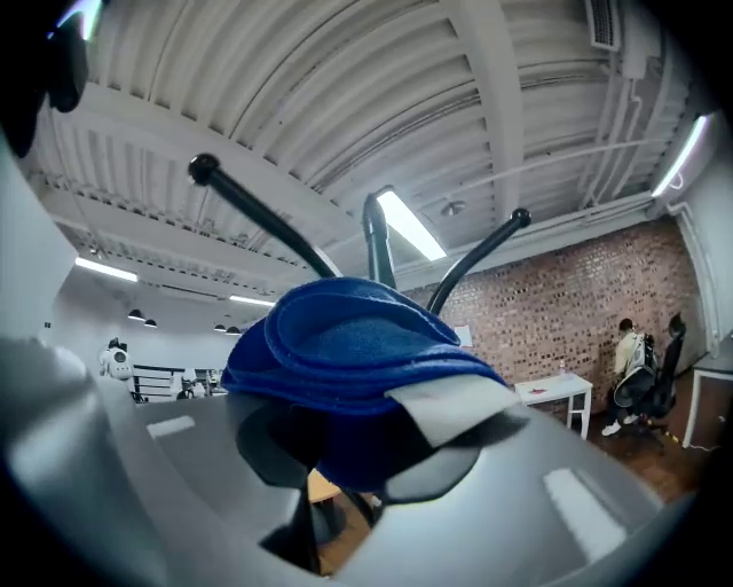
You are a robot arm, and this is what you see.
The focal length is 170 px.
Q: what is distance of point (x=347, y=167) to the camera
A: 3.9 feet
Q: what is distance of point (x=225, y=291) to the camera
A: 10.3 feet
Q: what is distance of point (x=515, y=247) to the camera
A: 5.7 feet
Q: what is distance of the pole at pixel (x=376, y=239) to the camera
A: 0.6 feet
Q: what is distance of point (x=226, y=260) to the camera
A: 6.1 feet
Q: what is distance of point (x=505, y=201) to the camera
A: 4.1 feet
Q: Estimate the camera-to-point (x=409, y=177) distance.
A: 4.3 feet
